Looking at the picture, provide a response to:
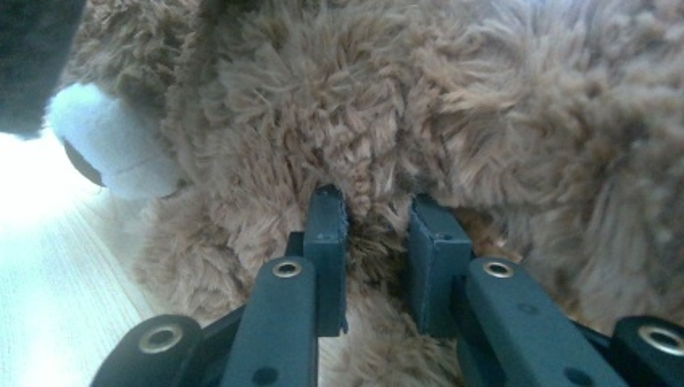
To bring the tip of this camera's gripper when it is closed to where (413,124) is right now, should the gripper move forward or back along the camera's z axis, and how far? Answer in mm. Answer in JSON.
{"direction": "back", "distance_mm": 27}

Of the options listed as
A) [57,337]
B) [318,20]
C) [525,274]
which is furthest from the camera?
[57,337]

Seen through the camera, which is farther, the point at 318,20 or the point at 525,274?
the point at 318,20

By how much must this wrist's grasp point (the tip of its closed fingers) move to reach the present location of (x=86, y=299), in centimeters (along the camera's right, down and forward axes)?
(-14.1, 4.6, 6.9)

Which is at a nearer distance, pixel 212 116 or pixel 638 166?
pixel 638 166

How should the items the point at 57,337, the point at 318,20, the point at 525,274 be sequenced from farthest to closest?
the point at 57,337 → the point at 318,20 → the point at 525,274

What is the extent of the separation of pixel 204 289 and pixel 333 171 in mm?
77

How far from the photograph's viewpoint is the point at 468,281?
6.8 centimetres

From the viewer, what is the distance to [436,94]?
82 millimetres

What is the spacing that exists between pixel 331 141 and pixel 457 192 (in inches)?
1.36

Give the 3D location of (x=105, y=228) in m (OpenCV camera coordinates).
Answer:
(-0.148, 0.021, 0.219)

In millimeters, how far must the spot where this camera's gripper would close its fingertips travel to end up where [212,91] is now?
66

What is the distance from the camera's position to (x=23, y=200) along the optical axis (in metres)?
0.258

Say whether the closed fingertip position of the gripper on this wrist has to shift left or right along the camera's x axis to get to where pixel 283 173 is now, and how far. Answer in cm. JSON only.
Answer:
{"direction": "left", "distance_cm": 2.5}

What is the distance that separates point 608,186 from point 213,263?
118mm

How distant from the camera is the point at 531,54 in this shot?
76 millimetres

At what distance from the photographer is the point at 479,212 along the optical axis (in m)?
0.085

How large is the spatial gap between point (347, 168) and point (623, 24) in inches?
2.56

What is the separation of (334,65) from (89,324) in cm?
17.4

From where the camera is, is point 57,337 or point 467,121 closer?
point 467,121

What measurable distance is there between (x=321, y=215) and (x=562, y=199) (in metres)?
0.054

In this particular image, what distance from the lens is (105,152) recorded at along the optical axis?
140 millimetres

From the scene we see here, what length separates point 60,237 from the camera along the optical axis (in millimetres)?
220

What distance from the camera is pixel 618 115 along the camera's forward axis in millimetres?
68

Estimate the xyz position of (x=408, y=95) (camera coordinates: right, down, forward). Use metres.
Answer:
(0.017, -0.024, 0.085)

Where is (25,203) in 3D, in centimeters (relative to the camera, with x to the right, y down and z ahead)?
(-23.2, 0.7, 25.5)

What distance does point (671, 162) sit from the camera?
0.210ft
